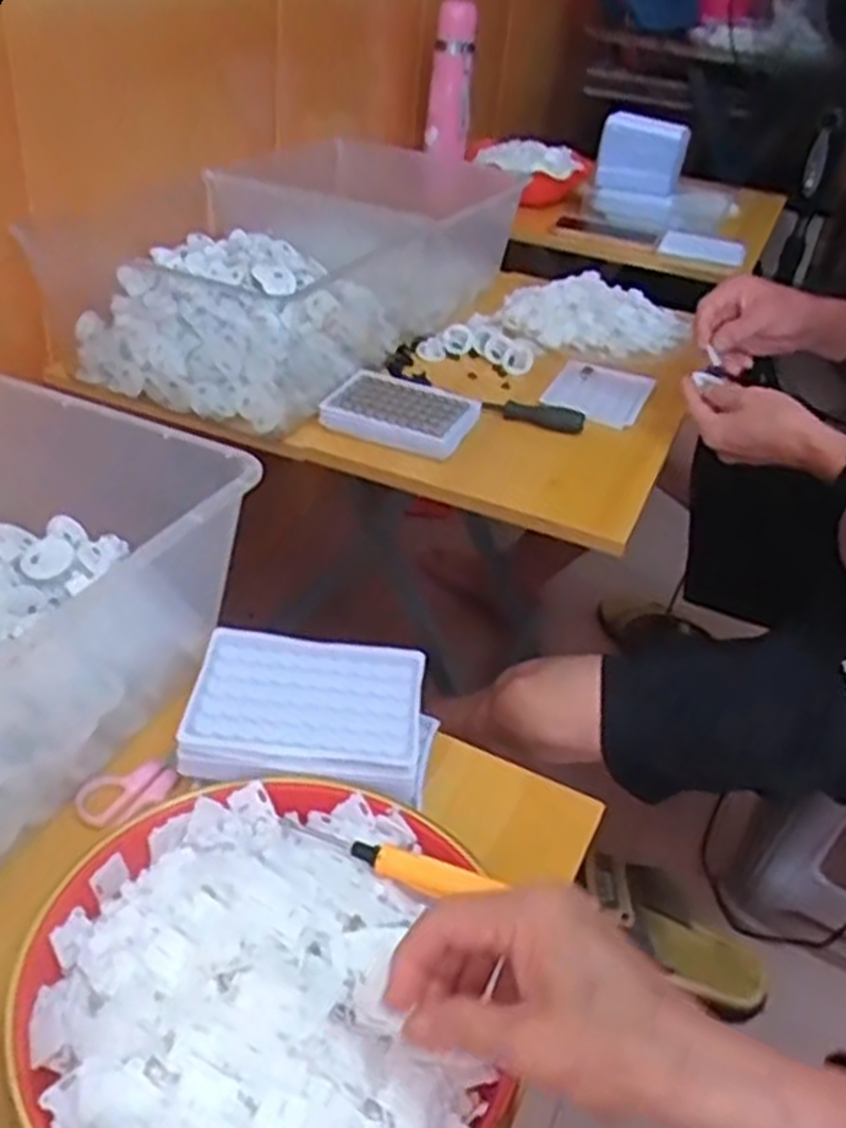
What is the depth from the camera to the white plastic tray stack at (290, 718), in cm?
55.9
